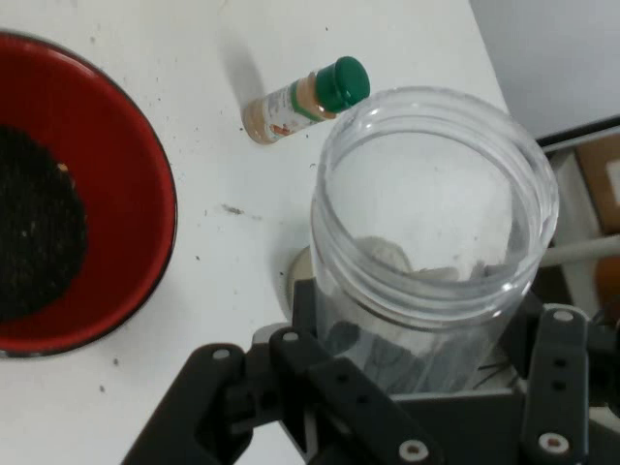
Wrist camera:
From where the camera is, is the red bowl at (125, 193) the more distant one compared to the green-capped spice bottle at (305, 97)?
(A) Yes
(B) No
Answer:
(B) No
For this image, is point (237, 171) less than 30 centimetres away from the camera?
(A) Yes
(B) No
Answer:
(B) No
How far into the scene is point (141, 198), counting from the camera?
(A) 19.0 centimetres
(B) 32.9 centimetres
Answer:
(B) 32.9 centimetres
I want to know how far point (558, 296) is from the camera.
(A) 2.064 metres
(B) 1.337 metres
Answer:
(B) 1.337 metres
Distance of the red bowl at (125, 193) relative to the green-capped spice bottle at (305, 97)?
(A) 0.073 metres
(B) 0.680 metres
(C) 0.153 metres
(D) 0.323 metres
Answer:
(C) 0.153 metres
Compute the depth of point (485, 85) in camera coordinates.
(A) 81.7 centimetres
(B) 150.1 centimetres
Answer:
(A) 81.7 centimetres
